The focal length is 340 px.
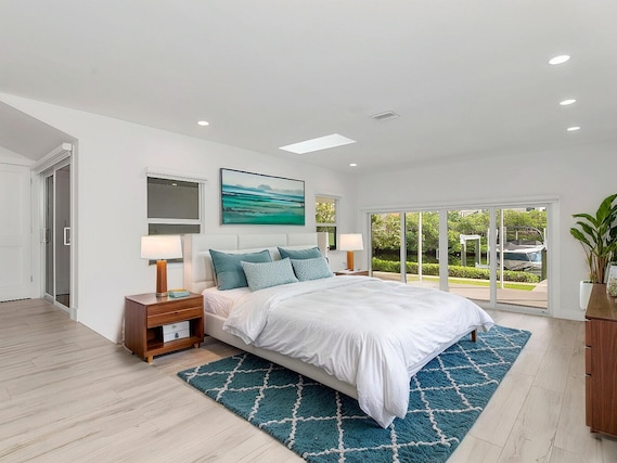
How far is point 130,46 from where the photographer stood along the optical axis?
226 cm

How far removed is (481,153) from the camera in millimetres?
5380

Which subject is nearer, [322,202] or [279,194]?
[279,194]

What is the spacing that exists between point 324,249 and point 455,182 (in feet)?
8.41

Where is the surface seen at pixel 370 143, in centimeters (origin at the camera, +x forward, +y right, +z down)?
(479, 86, -123)

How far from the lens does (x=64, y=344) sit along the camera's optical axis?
3.27 metres

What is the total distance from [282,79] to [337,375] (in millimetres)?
2329

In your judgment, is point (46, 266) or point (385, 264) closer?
point (46, 266)

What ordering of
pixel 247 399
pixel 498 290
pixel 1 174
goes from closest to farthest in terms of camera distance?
1. pixel 247 399
2. pixel 1 174
3. pixel 498 290

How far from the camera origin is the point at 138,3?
185 cm

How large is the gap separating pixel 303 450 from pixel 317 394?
2.26ft

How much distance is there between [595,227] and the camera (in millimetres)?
4534

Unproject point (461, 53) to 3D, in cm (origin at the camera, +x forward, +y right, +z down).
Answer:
(241, 106, -124)

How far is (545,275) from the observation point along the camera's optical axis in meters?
5.36

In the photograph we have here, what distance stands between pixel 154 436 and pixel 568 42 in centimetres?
363

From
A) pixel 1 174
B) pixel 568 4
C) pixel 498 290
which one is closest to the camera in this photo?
pixel 568 4

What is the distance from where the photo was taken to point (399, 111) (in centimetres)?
352

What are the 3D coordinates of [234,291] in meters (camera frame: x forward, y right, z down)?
(3.79, -0.83, 0.67)

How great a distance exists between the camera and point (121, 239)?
380 centimetres

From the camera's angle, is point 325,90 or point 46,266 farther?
point 46,266

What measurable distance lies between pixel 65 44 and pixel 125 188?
6.02ft

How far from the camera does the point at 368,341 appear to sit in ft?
7.60

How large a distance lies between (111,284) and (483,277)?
5646mm
